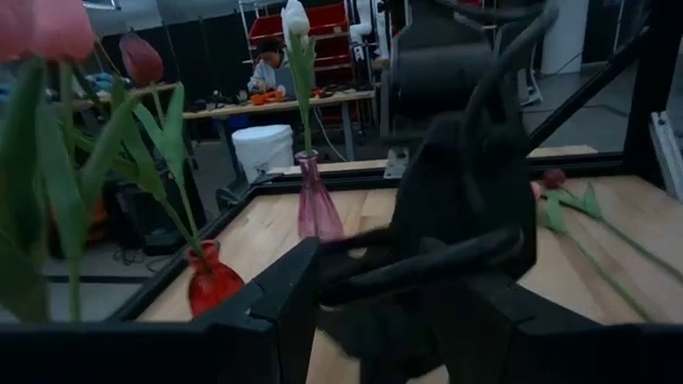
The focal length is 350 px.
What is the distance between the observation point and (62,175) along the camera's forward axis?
17.6cm

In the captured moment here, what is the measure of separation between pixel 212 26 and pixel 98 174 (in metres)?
4.095

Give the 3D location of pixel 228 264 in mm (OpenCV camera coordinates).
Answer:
(-173, 104, 520)

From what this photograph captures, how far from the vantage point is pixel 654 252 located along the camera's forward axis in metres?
0.409

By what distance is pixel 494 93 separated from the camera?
151mm

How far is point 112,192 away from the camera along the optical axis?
7.421 ft

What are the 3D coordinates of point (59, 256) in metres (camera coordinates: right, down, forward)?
(-2.028, 0.438, 2.436)

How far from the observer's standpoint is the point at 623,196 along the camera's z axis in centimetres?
53.8

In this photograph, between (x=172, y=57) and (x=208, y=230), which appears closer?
(x=208, y=230)

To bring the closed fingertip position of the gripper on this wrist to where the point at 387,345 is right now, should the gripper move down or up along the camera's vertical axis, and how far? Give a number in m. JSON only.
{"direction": "down", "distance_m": 0.061}

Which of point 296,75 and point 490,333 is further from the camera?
point 296,75

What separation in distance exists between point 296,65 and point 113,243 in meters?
2.693

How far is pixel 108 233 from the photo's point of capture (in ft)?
8.172

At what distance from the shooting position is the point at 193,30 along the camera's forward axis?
3735 mm

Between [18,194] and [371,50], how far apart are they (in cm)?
263.3

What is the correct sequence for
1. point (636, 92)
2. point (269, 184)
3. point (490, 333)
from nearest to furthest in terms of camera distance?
point (490, 333) → point (636, 92) → point (269, 184)

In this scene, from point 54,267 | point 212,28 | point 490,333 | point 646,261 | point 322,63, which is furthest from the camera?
point 212,28

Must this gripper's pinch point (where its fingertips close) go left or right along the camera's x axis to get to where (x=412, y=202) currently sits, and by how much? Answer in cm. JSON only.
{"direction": "right", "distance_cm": 2.1}

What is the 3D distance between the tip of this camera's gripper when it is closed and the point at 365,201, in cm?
55.0

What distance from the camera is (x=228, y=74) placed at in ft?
12.161

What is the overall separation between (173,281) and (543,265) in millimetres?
497

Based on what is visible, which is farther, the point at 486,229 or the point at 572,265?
the point at 572,265

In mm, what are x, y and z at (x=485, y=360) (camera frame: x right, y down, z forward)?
(28, 33, 68)

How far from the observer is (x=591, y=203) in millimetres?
524

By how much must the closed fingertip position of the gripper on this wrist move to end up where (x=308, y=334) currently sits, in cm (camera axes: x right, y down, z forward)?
(-1.9, 1.5, -2.6)

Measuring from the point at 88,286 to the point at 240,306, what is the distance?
255.5cm

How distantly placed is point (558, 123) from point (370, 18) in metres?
2.096
